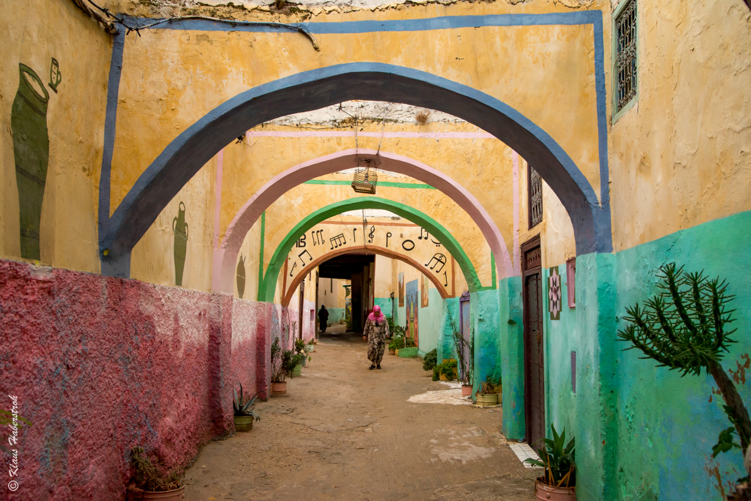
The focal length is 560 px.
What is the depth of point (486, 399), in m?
8.391
